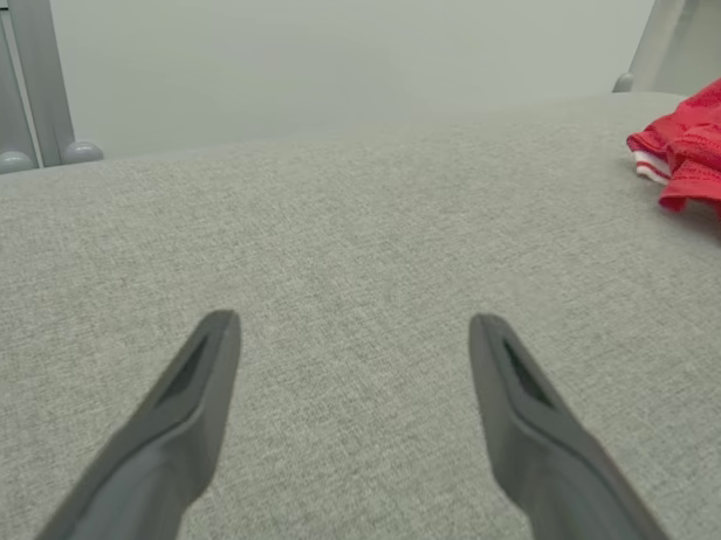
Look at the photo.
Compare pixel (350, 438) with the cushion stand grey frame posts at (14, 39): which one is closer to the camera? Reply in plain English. Should be pixel (350, 438).
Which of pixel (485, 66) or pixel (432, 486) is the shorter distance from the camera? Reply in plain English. The nearer one is pixel (432, 486).
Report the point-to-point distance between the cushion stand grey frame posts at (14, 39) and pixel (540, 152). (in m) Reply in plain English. Close to 0.491 m.
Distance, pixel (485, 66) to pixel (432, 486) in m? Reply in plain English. Approximately 0.834 m.
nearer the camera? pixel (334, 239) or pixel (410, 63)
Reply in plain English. Should be pixel (334, 239).
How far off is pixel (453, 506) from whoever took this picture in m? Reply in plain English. 0.155 m from the camera.
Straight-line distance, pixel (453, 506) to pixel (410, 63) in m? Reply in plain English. It's about 0.740 m.
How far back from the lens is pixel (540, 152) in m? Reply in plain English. Close to 0.376 m.
